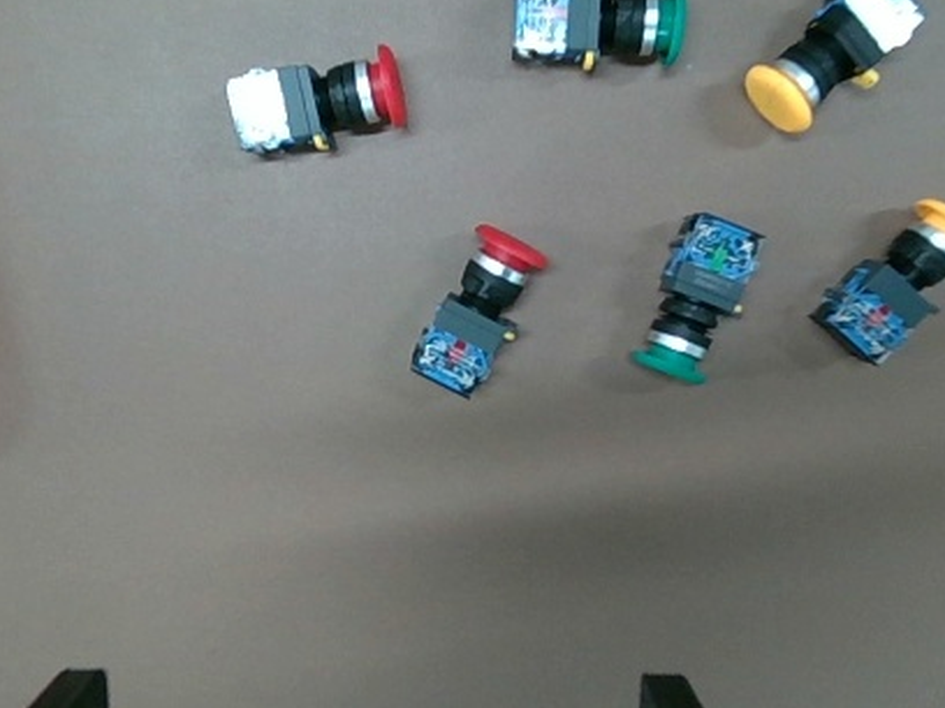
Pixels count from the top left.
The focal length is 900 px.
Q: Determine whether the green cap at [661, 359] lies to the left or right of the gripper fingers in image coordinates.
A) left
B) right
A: B) right
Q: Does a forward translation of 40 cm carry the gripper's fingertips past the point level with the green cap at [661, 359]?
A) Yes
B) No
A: A) Yes
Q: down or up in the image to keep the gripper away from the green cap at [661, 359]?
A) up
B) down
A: B) down
